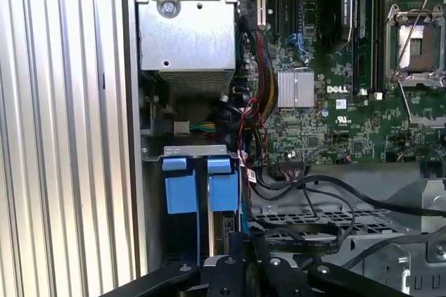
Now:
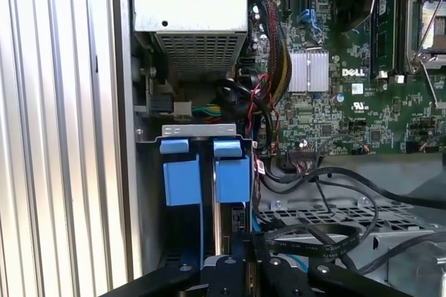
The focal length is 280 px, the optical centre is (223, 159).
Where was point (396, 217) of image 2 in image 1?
[374, 221]
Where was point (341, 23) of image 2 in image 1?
[325, 46]
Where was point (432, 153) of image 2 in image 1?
[411, 162]
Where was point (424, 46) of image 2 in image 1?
[401, 66]
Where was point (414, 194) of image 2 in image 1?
[392, 200]
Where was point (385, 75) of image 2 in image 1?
[365, 93]
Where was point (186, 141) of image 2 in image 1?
[184, 159]
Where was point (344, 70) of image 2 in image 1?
[329, 87]
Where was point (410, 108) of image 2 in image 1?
[389, 122]
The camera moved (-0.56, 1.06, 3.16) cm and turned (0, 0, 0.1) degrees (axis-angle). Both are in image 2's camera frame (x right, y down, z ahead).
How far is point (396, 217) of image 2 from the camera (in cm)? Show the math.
Same point in image 1: (374, 221)
Lens distortion: small
With the camera's turn undone = (374, 221) rotated by (0, 0, -0.1) degrees = (374, 221)
Disparity in x = 374 - 396 = -22 px
Pixels from centre = 374 - 223 = 151 px
Depth = (focal length × move right - pixels from centre × move ahead) / disparity = (280 × (-0.56) - 151 × 3.16) / (-22) = (-156.8 - 477.16) / (-22) = -633.96 / (-22) = 28.8 cm
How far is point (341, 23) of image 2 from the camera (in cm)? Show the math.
Same point in image 1: (325, 46)
Lens distortion: small
With the camera's turn undone = (325, 46) rotated by (0, 0, -0.1) degrees = (325, 46)
Disparity in y = 46 - 23 = 23 px
Pixels from centre = 46 - 159 = -113 px
Depth = (focal length × move down - pixels from centre × move ahead) / disparity = (280 × 1.06 - (-113) × 3.16) / 23 = (296.8 - (-357.08)) / 23 = 653.88 / 23 = 28.4 cm
